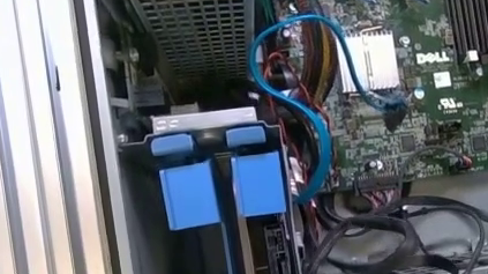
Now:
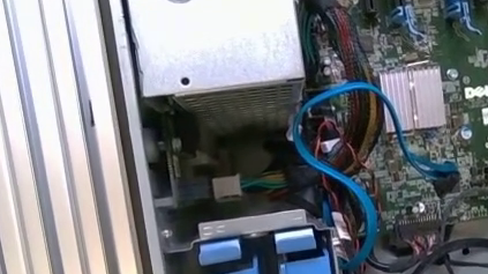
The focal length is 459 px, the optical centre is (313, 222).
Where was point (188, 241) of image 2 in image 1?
[142, 138]
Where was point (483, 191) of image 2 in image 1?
[438, 149]
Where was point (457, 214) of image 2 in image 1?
[414, 172]
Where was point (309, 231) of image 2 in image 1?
[260, 128]
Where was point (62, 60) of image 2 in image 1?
[31, 25]
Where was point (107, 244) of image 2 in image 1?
[70, 203]
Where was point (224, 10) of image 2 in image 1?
out of view
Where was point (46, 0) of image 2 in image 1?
out of view
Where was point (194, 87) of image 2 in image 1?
out of view
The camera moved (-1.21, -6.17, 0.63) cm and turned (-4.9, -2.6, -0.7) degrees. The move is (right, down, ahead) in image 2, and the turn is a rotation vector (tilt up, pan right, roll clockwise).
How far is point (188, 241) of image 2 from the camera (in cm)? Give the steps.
In image 1: (142, 138)
Lens distortion: small
With the camera's turn undone = (142, 138) rotated by (4.9, 2.6, 0.7) degrees = (164, 96)
Shift in y = 96 - 241 = -145 px
Pixels from centre = 96 - 222 = -126 px
Depth = (focal length * move down - pixels from centre * move ahead) / shift = (459 * (-6.17) - (-126) * 0.63) / (-145) = (-2832.03 - (-79.38)) / (-145) = -2752.65 / (-145) = 19.0 cm
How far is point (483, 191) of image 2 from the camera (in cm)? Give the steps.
In image 1: (438, 149)
Lens distortion: small
With the camera's turn undone = (438, 149) rotated by (4.9, 2.6, 0.7) degrees = (464, 109)
Shift in y = 109 - 191 = -82 px
Pixels from centre = 109 - 222 = -113 px
Depth = (focal length * move down - pixels from centre * move ahead) / shift = (459 * (-6.17) - (-113) * 0.63) / (-82) = (-2832.03 - (-71.19)) / (-82) = -2760.84 / (-82) = 33.7 cm
